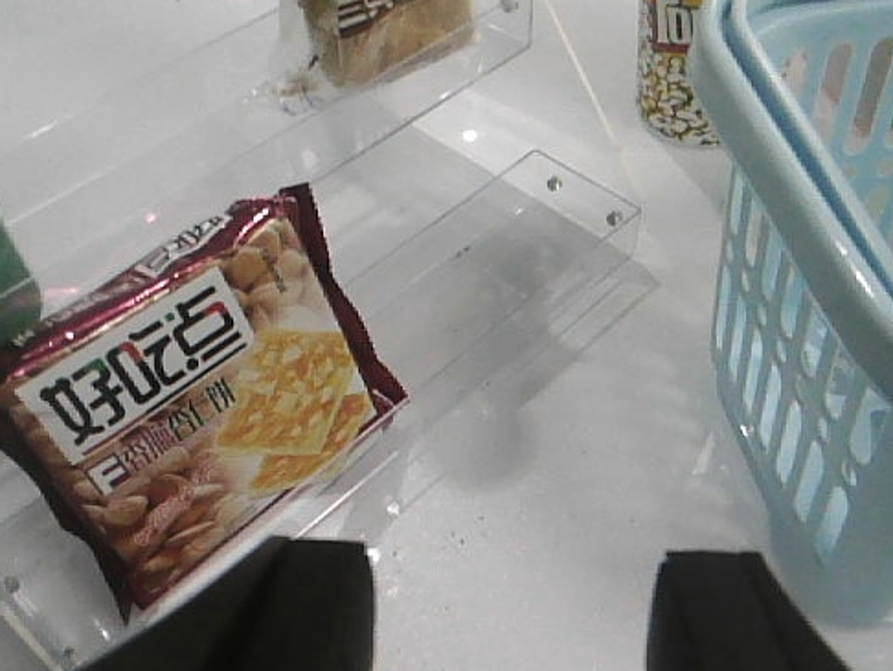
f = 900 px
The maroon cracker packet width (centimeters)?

14

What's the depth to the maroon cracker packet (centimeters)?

34

